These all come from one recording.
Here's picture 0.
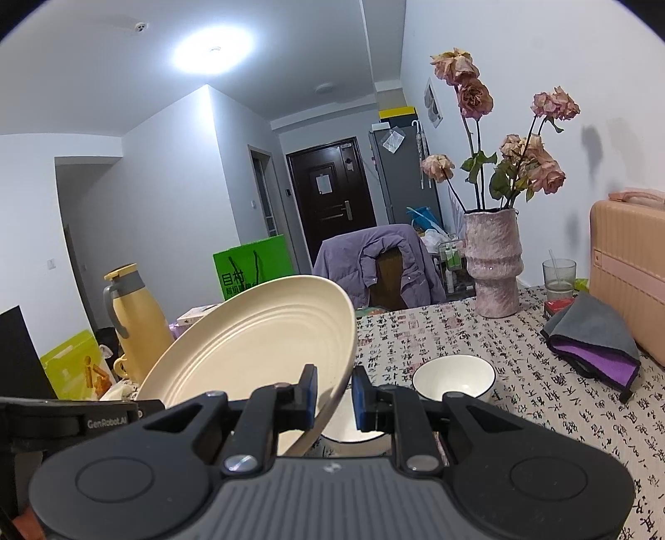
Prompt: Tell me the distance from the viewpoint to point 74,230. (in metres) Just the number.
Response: 3.17

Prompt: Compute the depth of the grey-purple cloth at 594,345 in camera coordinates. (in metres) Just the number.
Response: 0.34

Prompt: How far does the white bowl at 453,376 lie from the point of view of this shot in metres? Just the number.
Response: 0.43

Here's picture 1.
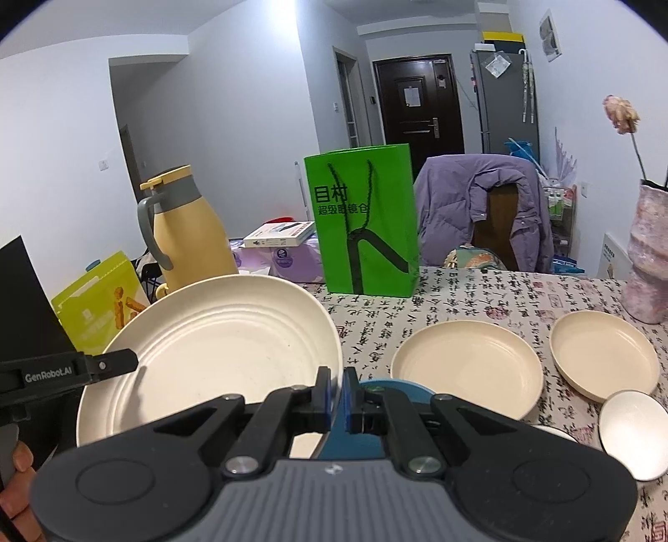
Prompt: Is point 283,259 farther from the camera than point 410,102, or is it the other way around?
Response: point 410,102

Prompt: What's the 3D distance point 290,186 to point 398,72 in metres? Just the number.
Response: 2.76

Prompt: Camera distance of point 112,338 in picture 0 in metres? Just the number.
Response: 2.08

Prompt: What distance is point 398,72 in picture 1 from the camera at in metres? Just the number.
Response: 3.60

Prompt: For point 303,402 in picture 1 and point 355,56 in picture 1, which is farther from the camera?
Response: point 355,56 in picture 1

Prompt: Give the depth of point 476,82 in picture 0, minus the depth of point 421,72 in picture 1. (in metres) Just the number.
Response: -3.09

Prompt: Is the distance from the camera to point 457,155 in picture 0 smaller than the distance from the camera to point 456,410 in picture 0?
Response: No.

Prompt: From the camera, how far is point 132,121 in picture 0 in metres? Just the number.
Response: 2.55

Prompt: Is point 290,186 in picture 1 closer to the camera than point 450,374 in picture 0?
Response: No.

